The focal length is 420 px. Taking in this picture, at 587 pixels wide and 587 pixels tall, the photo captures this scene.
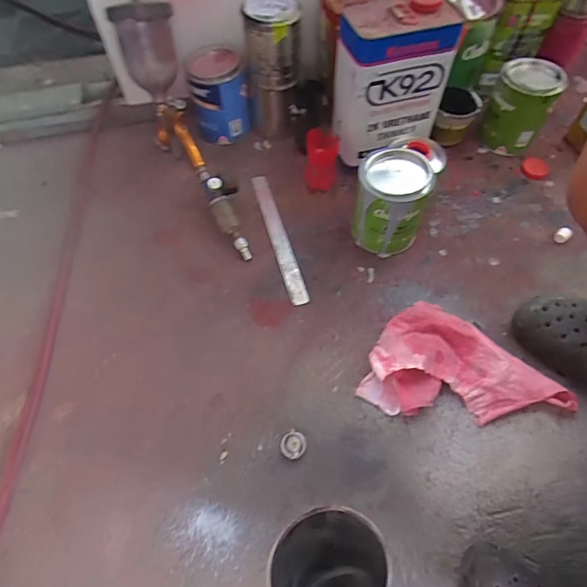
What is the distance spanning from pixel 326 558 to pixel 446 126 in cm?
74.6

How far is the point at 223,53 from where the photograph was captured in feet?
2.626

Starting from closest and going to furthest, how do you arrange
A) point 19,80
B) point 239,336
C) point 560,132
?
point 239,336 < point 560,132 < point 19,80

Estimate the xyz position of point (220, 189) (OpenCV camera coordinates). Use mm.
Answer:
(-122, -175, 711)

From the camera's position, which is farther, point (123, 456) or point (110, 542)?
point (123, 456)

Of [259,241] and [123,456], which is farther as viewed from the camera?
[259,241]

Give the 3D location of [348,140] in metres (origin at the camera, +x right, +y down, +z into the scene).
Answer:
(0.097, -0.268, 0.742)

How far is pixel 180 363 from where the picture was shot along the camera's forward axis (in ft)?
1.990

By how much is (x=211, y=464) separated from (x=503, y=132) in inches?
30.29

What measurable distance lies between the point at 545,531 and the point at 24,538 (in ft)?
1.986

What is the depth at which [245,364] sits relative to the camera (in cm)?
60.5

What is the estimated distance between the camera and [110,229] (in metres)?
0.789

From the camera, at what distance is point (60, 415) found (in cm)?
57.3

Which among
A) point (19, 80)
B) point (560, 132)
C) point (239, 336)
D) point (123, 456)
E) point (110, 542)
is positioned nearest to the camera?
point (110, 542)

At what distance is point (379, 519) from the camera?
49.4 cm

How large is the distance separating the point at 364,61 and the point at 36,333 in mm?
653

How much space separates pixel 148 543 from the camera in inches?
19.31

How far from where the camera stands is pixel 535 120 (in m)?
0.781

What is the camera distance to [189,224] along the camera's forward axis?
0.784 meters

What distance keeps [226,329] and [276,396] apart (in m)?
0.128

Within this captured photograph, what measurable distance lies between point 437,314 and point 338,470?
25.2 centimetres

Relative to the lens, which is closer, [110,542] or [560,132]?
[110,542]

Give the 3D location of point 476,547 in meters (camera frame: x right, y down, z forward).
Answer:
(0.197, 0.273, 0.454)
